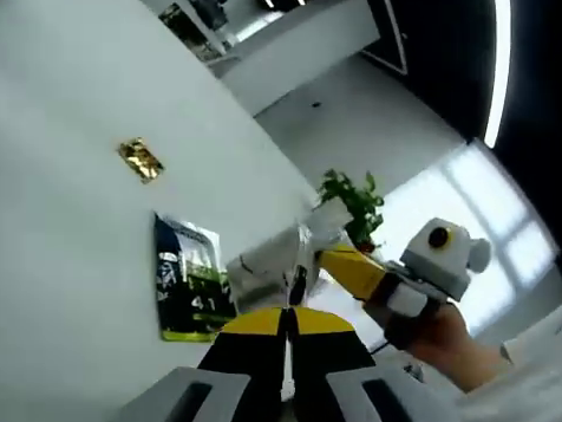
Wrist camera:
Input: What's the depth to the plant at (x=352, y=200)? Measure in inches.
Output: 42.1 inches
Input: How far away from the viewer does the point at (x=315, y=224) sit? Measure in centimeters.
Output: 30.8 centimeters
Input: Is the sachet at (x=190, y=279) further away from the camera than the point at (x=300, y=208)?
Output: no
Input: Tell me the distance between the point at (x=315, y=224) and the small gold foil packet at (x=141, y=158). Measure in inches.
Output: 9.8 inches
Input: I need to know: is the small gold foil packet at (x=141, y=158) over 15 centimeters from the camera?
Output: yes
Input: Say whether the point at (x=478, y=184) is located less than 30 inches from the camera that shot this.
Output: no
